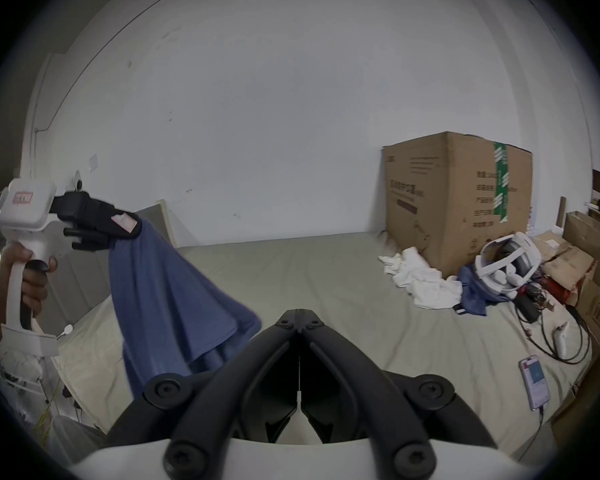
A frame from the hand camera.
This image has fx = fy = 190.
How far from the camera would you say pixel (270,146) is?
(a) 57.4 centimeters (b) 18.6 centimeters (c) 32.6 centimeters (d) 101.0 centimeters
(d)
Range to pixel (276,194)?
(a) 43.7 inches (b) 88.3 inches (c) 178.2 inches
(a)
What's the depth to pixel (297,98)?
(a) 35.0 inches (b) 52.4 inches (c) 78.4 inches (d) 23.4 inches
(a)
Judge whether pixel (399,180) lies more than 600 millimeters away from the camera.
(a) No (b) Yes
(b)
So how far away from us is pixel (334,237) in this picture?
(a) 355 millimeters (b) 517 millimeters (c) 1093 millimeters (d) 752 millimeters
(c)
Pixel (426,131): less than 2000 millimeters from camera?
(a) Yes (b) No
(a)
